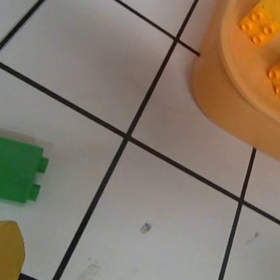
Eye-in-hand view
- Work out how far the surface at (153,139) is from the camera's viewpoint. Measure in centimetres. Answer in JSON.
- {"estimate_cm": 23.6}
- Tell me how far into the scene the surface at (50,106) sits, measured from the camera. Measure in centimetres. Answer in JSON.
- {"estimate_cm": 21.8}
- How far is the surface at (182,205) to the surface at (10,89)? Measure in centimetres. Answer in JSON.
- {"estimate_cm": 13.4}
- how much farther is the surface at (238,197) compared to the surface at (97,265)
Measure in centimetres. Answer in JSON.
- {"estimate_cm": 4.6}
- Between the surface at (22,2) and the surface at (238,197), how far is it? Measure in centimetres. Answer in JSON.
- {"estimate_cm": 21.0}
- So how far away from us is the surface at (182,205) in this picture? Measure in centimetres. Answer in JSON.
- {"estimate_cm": 22.9}
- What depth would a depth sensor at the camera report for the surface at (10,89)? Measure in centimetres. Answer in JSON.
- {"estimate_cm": 21.3}
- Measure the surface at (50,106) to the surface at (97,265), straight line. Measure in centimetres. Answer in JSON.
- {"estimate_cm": 10.2}
